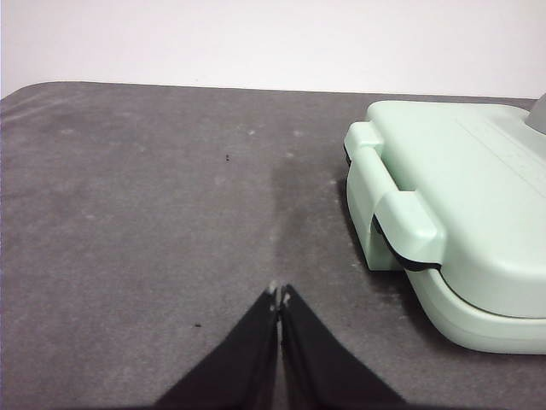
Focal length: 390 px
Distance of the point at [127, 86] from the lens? 66.9 cm.
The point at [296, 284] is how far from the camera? 29.1 cm.
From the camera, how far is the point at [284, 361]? 23.3 cm.
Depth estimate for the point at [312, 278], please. 29.6 cm.
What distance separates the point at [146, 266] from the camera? 29.9 cm.
